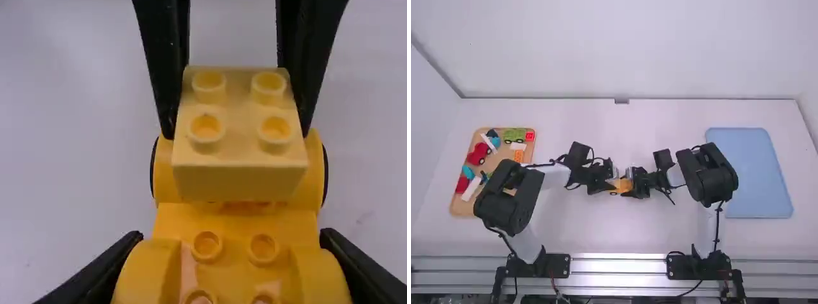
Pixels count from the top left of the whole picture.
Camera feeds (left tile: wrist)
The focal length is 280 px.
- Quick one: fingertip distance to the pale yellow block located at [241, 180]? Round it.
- 4 cm
